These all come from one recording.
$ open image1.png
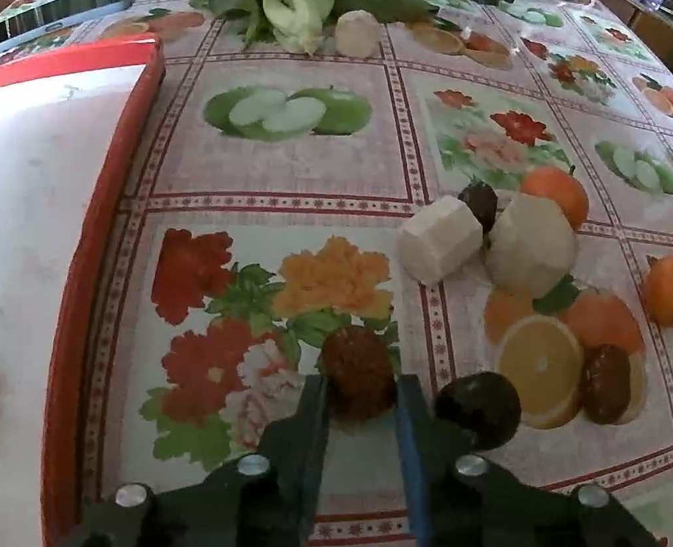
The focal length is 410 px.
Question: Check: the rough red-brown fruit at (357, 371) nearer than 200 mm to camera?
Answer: Yes.

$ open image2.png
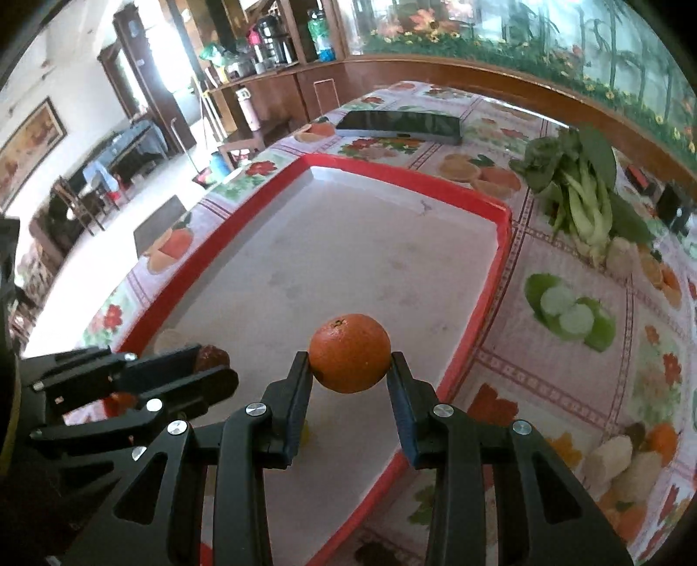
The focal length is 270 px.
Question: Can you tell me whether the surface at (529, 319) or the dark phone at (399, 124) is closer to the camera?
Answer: The surface at (529, 319).

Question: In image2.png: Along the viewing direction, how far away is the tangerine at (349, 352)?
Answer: 104 mm.

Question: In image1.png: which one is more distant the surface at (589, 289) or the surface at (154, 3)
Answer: The surface at (154, 3).

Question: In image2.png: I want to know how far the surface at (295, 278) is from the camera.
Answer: 193 mm.

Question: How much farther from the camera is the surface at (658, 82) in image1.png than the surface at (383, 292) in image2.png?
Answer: 128 mm.

